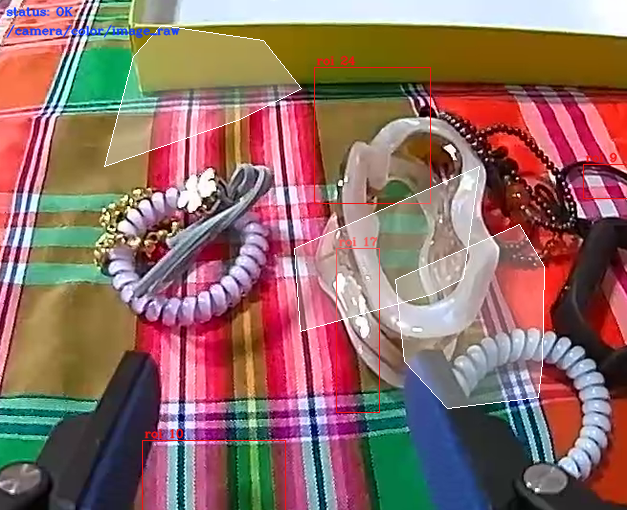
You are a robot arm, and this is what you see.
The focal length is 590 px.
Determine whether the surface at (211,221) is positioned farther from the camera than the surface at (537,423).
yes
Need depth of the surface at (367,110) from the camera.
24.3 cm
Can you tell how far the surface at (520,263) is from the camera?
20.3 cm
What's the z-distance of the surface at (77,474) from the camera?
7.9 cm
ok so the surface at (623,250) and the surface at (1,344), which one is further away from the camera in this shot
the surface at (623,250)
